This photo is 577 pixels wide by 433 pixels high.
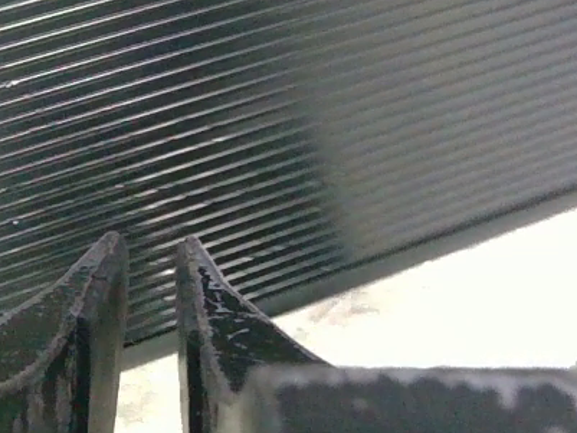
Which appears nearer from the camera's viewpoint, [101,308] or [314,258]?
[101,308]

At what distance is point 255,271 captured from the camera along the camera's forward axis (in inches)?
10.49

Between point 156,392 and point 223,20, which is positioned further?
point 156,392

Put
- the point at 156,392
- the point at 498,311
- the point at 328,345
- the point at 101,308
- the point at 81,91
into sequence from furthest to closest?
the point at 498,311 → the point at 328,345 → the point at 156,392 → the point at 81,91 → the point at 101,308

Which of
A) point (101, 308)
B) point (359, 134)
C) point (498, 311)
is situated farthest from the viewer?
point (498, 311)

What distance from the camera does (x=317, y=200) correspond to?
0.266 meters

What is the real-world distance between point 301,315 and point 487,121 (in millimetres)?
125

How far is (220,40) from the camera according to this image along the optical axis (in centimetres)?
21.9

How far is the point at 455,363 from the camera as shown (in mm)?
373

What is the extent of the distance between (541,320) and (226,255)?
0.700 ft

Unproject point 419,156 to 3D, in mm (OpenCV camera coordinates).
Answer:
(54, -26, 277)

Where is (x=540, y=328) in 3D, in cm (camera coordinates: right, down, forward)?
(14.0, 6.3, 38.8)

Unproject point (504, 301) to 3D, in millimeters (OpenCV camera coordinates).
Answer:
(114, 45, 367)

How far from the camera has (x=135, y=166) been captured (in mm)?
227

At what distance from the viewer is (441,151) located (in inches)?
11.03

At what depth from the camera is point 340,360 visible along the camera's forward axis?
0.341 m

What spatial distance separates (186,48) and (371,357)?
0.204 meters

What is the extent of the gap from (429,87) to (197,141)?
0.099 metres

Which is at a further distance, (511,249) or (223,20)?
(511,249)

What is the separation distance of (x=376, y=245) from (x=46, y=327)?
0.710ft

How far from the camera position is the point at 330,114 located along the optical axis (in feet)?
0.822

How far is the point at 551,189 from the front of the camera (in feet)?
1.027

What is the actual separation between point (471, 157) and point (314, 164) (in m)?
0.075
